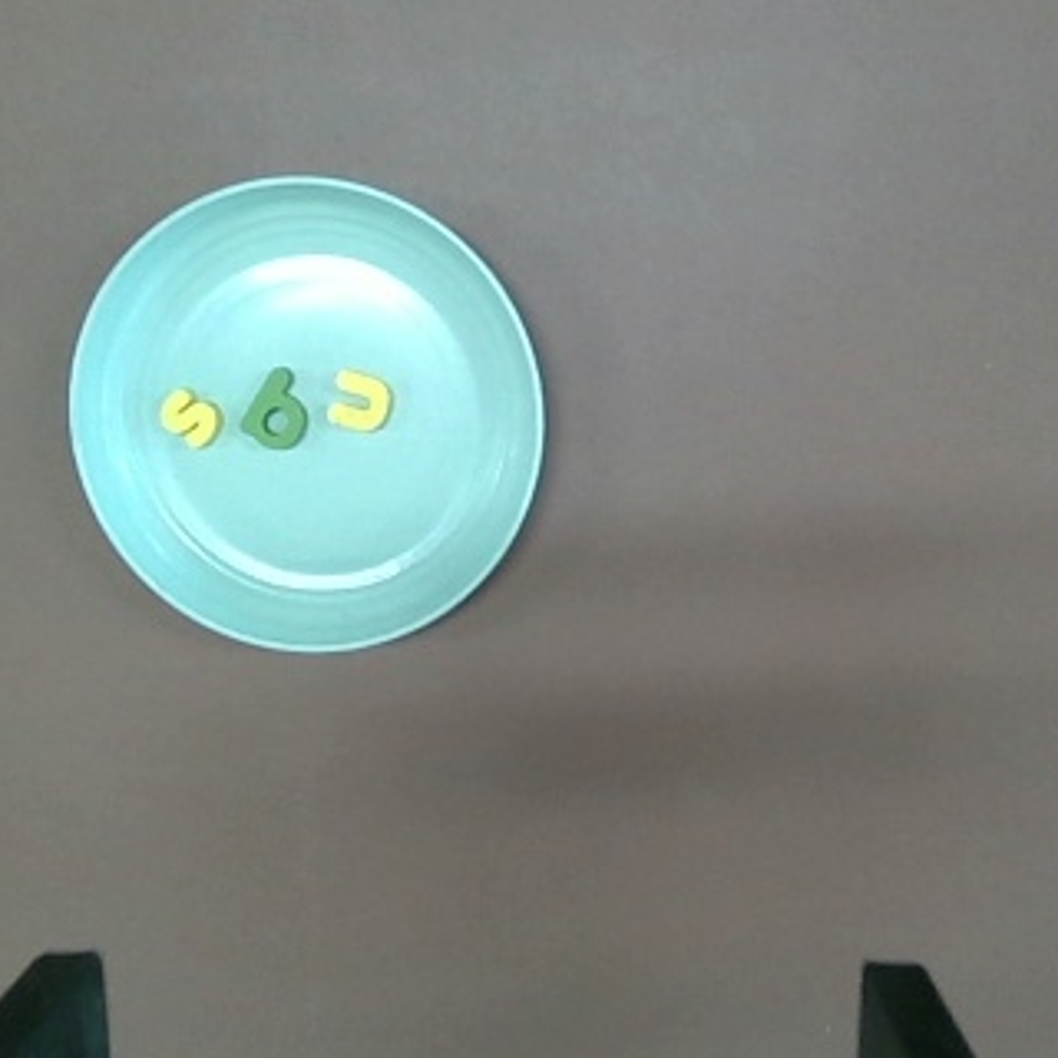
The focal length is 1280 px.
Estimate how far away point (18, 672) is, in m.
0.580
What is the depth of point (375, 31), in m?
0.527
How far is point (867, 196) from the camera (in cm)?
53.0
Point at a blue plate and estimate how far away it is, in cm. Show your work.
Pixel: (302, 365)
Edges: (71, 414), (540, 414)
Size in the image = 540 - 71 = 469 px
Real size: about 19.8 cm
Distance = focal length * real size / size in the image = 1280 * 19.8 / 469 = 54.0 cm
